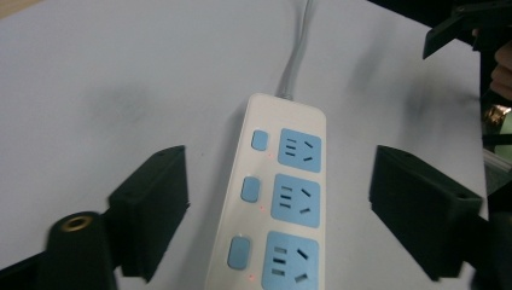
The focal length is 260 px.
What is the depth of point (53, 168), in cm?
19.1
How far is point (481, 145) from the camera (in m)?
0.294
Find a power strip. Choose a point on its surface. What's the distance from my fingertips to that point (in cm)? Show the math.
Where the fingertips would meet: pixel (278, 162), depth ~ 11.4 cm
Power strip: pixel (269, 248), depth ~ 16.3 cm
Ahead = object depth - fingertip depth = 16.3 - 11.4 = 4.9 cm
Right of the fingertips ~ -0.1 cm
Down from the fingertips ~ 5.7 cm
Straight-line distance = sqrt(ahead**2 + right**2 + down**2) = sqrt(4.9**2 + (-0.1)**2 + 5.7**2) = 7.5 cm
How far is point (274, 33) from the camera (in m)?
0.327
